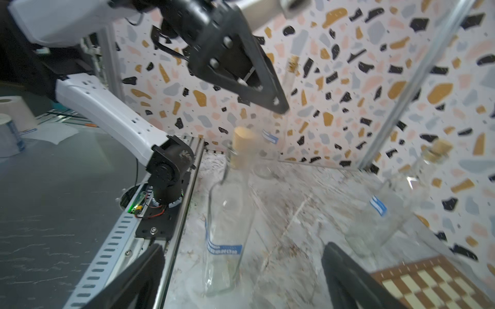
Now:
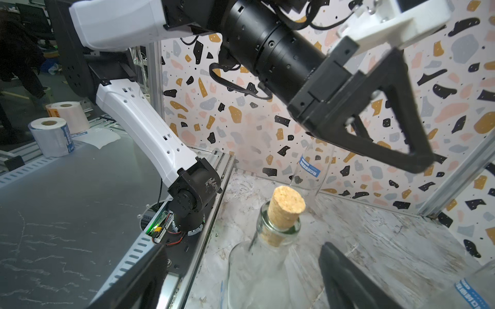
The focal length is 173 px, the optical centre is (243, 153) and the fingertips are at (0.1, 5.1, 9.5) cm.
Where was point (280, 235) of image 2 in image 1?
[242, 156]
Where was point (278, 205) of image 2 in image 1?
[238, 136]
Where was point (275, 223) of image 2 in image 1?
[238, 149]
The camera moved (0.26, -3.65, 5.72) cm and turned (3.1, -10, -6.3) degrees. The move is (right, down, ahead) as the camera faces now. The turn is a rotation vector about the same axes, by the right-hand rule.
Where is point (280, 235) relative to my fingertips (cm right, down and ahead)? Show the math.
Match in image 1: (242, 156)
Lens distortion: small
Corrected for the turn = (242, 156) rotated by (-3.1, 10, 6.3) degrees = (272, 167)
Disparity in y = 167 - 235 = -68 px
Pixels from centre = 167 - 153 = 14 px
Depth = (focal length * move down - pixels from centre * move ahead) / disparity = (173 * (-3.65) - 14 * 5.72) / (-68) = (-631.45 - 80.08) / (-68) = -711.53 / (-68) = 10.5 cm
Right of the camera ~ 2.2 cm
Down from the camera ~ 4.6 cm
Offset = (right, down, depth) - fingertips = (2.2, 4.6, 10.5) - (0.1, 5.1, 9.5) = (2.1, -0.5, 1.0) cm
Between the fingers? maybe
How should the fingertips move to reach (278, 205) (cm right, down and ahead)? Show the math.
Match in image 1: (238, 136)
Lens distortion: small, but non-square pixels can throw off triangulation
Depth ~ 10.9 cm
Right of the camera ~ 2.2 cm
Down from the camera ~ 3.1 cm
Offset = (right, down, depth) - fingertips = (2.2, 3.1, 10.9) - (0.1, 5.1, 9.5) = (2.1, -2.0, 1.4) cm
Between the fingers? no
